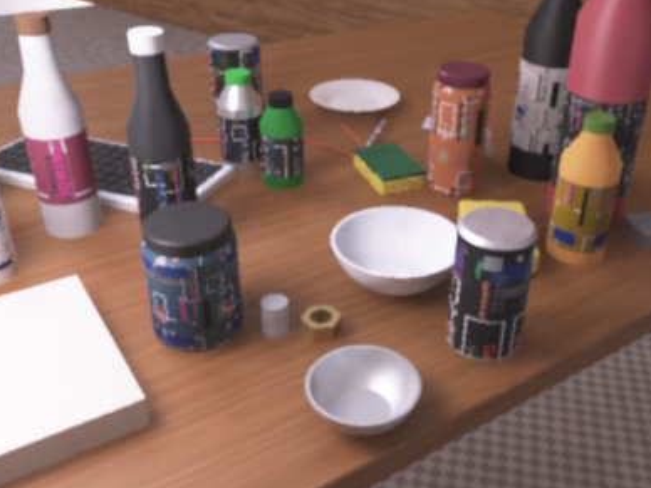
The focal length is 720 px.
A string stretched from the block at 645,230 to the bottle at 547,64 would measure 9 in.
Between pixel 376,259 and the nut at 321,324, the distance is 5 in.
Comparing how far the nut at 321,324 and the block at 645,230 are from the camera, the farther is the block.
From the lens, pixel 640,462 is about 62 in away.
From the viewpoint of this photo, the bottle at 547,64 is 33 in away.
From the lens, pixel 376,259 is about 30 in away.
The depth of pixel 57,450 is 21 in.
